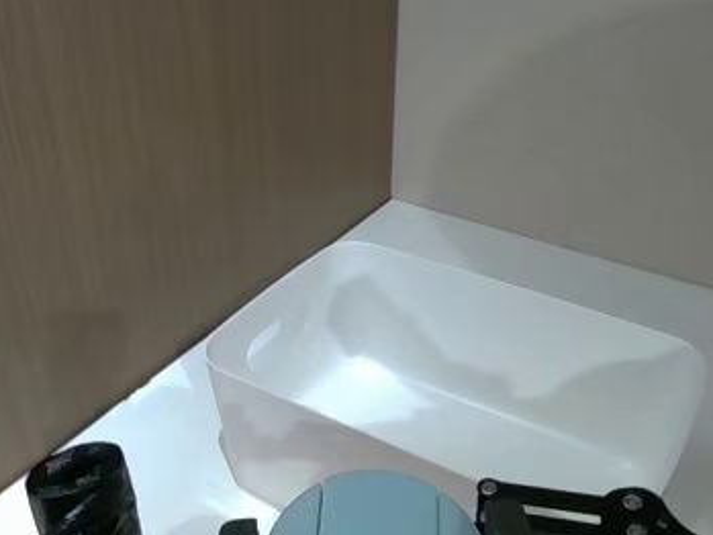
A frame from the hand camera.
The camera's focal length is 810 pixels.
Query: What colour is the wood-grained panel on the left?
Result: It is brown.
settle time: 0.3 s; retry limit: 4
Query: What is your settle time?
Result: 0.3 s
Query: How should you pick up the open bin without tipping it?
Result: Grip one of its side walls firmly at the rim and lift slowly, keeping it level.
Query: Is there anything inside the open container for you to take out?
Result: No, the container looks empty.
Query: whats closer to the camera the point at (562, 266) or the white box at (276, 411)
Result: The white box at (276, 411).
